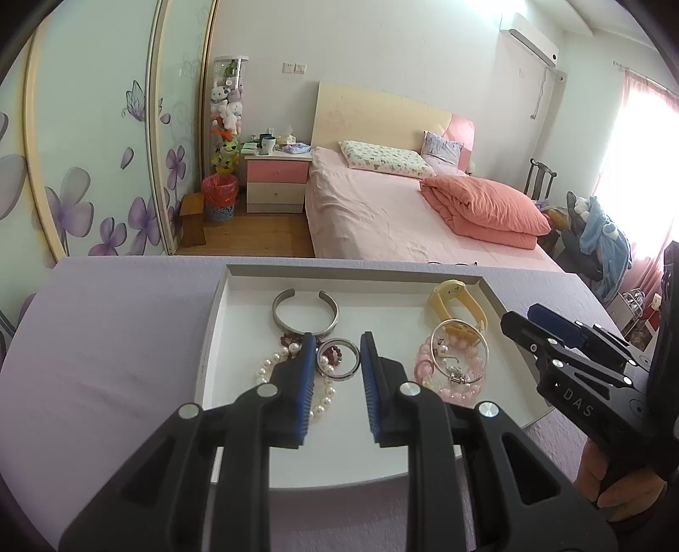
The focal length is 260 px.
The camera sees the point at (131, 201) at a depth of 33.2 inches.
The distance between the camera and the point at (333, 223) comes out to 44.7 inches.
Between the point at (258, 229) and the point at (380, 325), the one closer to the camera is the point at (380, 325).
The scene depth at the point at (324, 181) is 55.7 inches.
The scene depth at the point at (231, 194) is 63.2 inches.
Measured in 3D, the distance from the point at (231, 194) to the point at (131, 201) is 32.1 inches.
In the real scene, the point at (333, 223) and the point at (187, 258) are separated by 34.7 inches, point to point.
